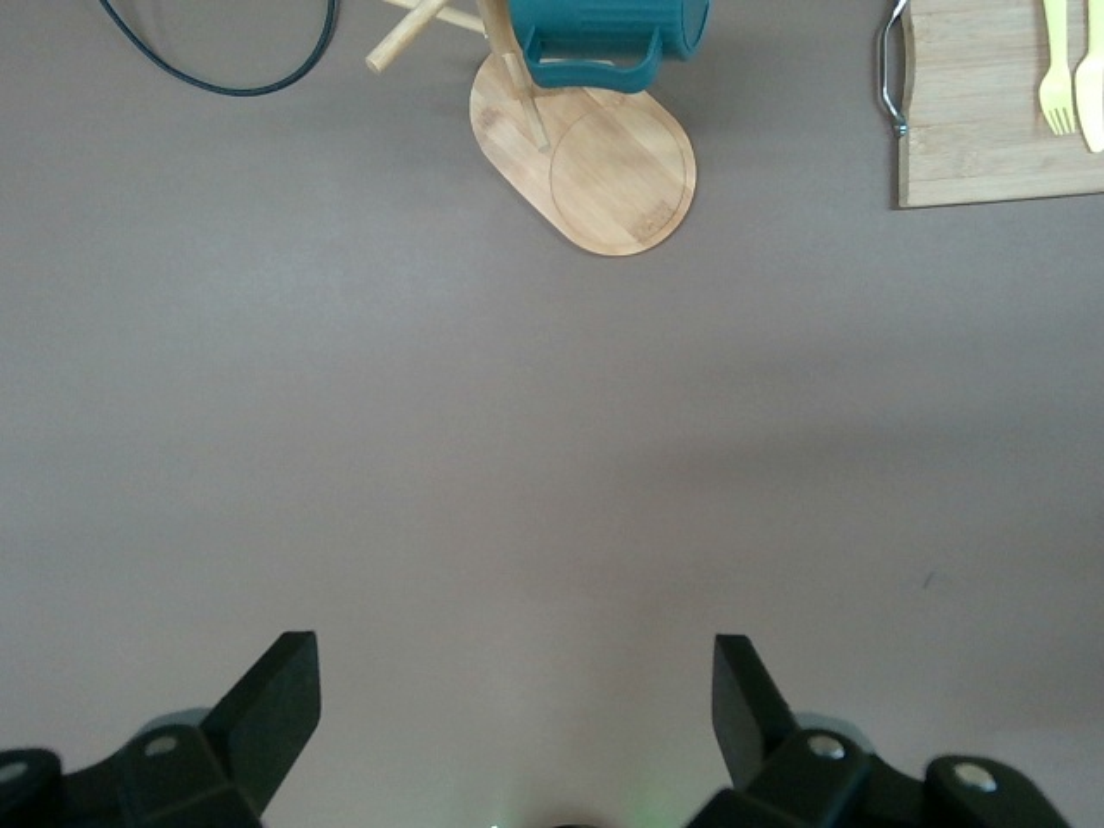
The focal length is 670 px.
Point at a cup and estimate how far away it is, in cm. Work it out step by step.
Location: (613, 35)
Endpoints: (520, 46), (697, 46)
Apparent size = 697 - 520 = 177 px
Physical size: about 10.0 cm
Depth = focal length * physical size / apparent size = 670 * 10.0 / 177 = 37.9 cm
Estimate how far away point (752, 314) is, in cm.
61.4
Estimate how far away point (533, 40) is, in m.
0.375
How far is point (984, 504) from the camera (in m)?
0.643
